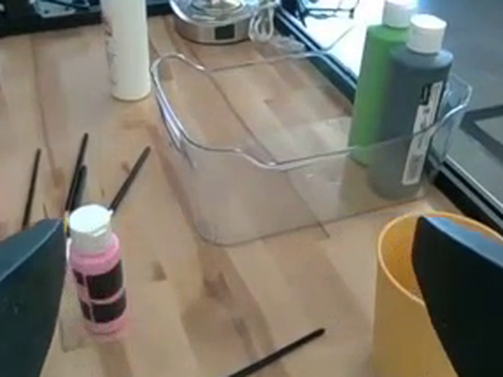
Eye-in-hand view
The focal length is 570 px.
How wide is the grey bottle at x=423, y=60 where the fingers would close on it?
Around 1.7 in

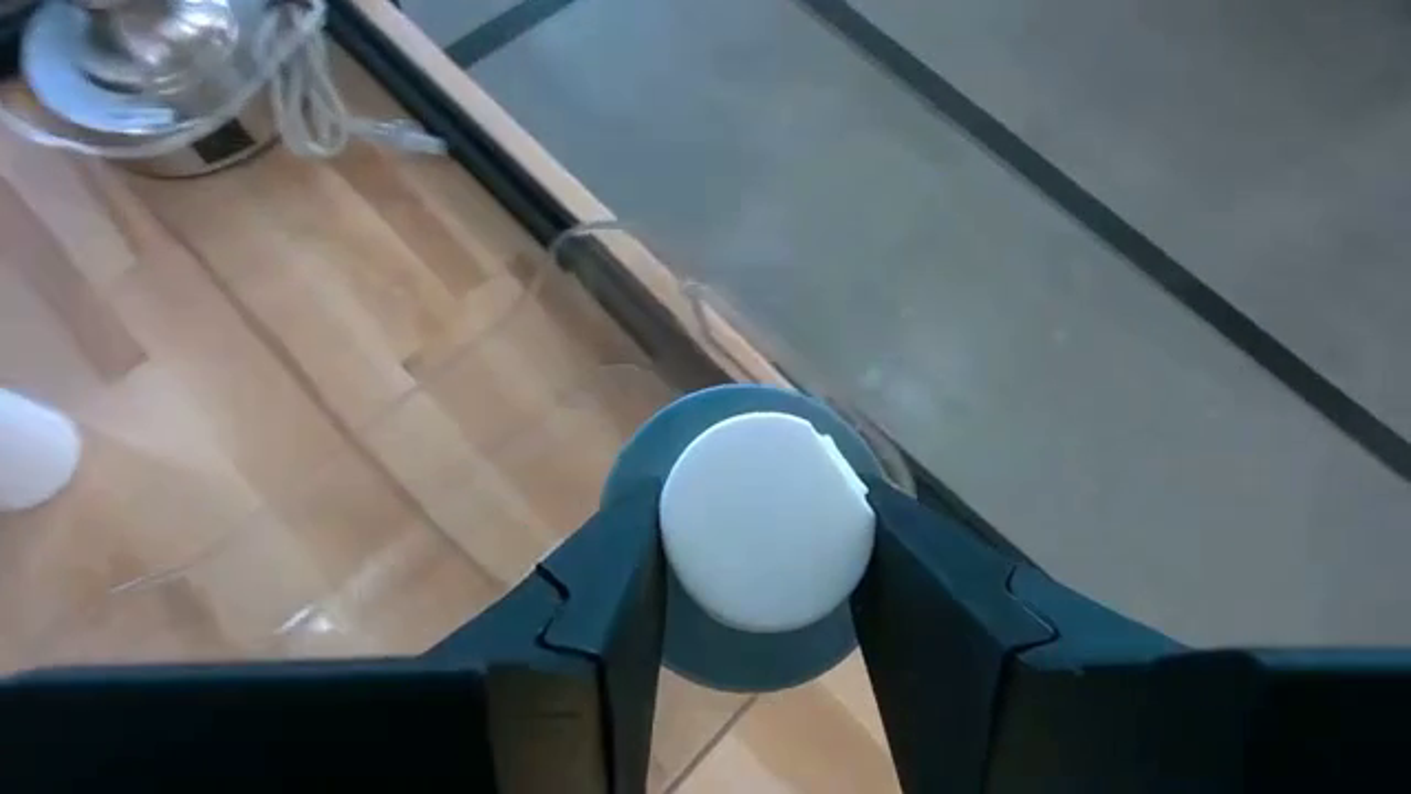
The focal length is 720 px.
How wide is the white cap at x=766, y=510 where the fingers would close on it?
Around 1.0 in

